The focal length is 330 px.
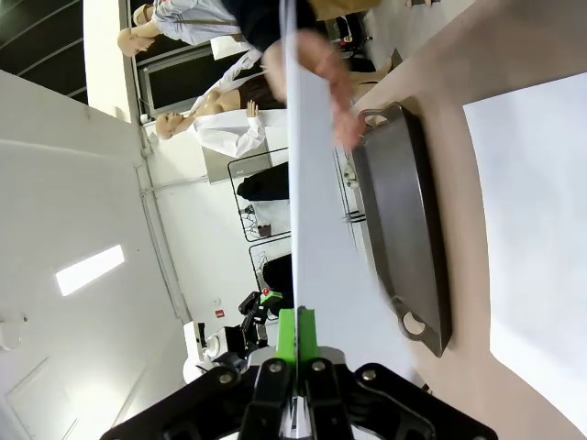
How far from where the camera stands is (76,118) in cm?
262.9

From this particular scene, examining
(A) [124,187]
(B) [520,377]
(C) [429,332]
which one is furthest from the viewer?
(A) [124,187]

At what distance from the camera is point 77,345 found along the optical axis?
6.696 ft

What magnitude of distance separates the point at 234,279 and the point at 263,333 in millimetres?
4064

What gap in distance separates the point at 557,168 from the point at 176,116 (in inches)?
89.98

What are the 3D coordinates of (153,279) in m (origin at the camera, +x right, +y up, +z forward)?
(-1.750, -0.613, 3.813)

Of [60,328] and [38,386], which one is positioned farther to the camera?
[60,328]

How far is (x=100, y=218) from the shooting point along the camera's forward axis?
287.7 centimetres

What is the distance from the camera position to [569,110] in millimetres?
168

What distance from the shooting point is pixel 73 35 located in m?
3.051

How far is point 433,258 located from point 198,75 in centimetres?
452.4

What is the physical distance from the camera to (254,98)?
1.950 meters

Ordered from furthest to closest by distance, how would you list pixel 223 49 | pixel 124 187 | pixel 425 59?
1. pixel 124 187
2. pixel 223 49
3. pixel 425 59

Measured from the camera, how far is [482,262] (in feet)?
1.128

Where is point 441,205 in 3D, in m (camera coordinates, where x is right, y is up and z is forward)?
(0.196, 0.032, 0.415)

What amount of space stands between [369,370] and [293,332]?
0.038 m

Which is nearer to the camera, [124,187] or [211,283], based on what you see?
[124,187]

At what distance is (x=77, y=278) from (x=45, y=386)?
98.7cm

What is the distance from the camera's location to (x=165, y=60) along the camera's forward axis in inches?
154.90

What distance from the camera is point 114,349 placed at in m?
2.523

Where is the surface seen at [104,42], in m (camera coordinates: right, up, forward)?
(-2.507, 2.452, 3.338)

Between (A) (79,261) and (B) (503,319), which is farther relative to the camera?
(A) (79,261)

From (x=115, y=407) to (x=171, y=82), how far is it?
4.018 metres
